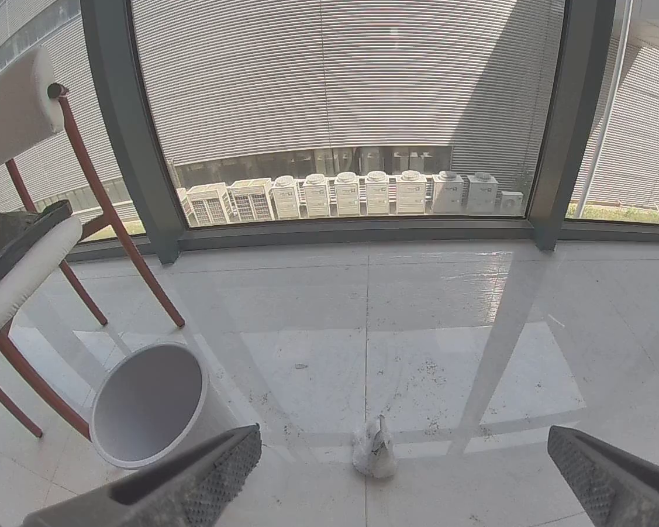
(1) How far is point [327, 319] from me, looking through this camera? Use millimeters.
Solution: 826 millimeters
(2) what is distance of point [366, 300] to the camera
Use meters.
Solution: 0.863 meters
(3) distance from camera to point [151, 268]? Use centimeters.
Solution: 119.4 centimeters
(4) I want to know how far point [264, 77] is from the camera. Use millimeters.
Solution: 898 millimeters
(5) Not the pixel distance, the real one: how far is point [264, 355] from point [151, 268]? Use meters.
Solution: 0.737 meters
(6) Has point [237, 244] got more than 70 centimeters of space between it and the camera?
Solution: Yep
